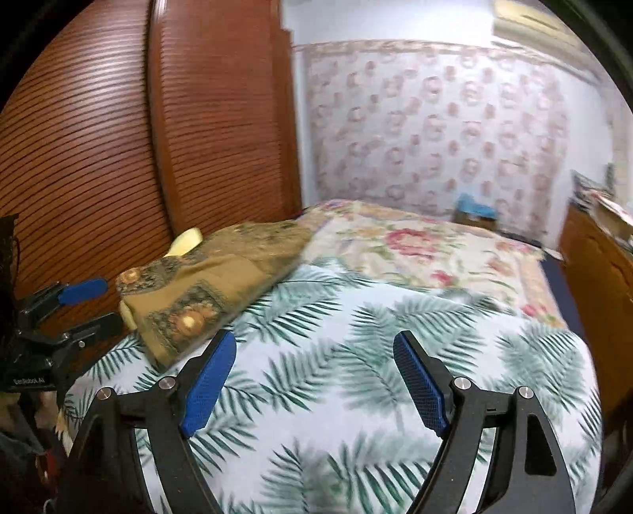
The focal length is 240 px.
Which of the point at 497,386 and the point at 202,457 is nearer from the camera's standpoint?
the point at 202,457

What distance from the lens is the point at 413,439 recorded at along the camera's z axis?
0.15 metres

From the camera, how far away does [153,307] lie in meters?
0.26

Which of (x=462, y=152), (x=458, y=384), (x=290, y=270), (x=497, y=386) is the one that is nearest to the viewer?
(x=458, y=384)

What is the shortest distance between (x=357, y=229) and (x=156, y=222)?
85.2 cm

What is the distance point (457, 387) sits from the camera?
69mm

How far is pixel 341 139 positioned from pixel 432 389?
213.7cm

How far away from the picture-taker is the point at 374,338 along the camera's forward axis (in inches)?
9.67

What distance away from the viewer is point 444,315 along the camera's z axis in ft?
0.85

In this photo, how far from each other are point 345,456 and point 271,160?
1.23m

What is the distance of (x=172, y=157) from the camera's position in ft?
2.24

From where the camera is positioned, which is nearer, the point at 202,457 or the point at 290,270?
the point at 202,457

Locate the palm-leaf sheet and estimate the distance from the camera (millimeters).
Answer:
[356,376], 209 millimeters

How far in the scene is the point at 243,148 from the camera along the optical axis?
3.141ft

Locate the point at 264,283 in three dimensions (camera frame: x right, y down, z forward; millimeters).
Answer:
(-65, 15, 315)

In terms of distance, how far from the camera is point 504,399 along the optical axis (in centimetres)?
6.0

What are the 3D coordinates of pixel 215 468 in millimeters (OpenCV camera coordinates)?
(-77, 153, 134)

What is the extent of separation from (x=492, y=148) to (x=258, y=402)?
2.01 m
